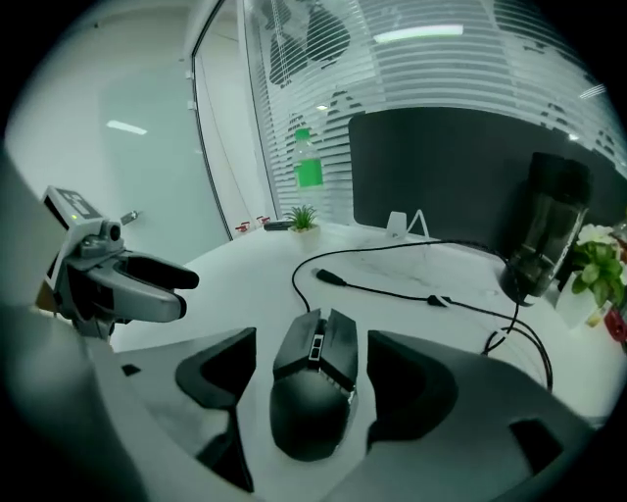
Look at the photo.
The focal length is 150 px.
In this image, the point at 235,206 is behind the mouse at pixel 314,391 by roughly 1374 millimeters.
Measured in 3D, the distance from the mouse at pixel 314,391 to the point at 364,149 is 350 millimeters.
The range from the camera to the point at 323,350 is 91 millimeters.
Seen from the camera, the point at 212,178 lies at a depth of 1013 millimeters.
Of the point at 345,258 and the point at 357,198, the one farther from the camera is the point at 357,198.
